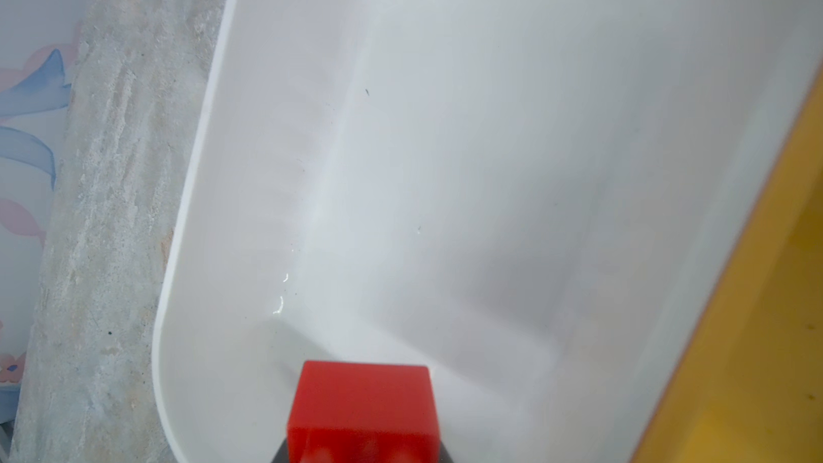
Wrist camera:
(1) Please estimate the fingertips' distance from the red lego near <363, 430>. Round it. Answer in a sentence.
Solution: The straight-line distance between the gripper tips and the red lego near <363, 430> is 0.03 m.
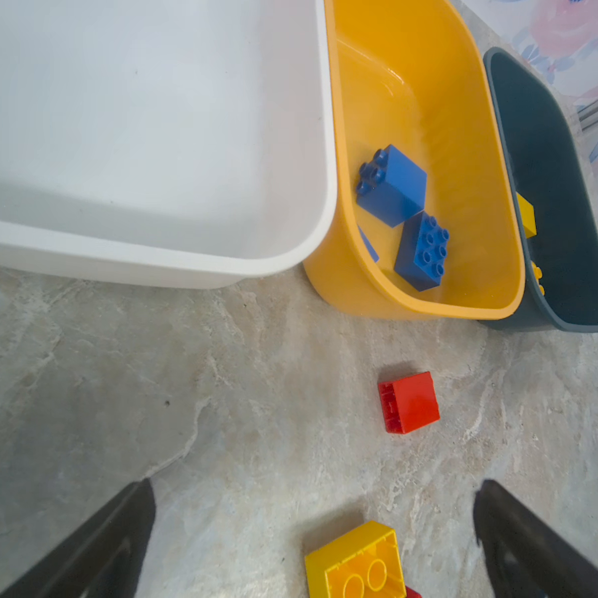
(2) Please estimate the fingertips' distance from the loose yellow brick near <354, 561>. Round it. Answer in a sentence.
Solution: The straight-line distance between the gripper tips and the loose yellow brick near <354, 561> is 0.10 m.
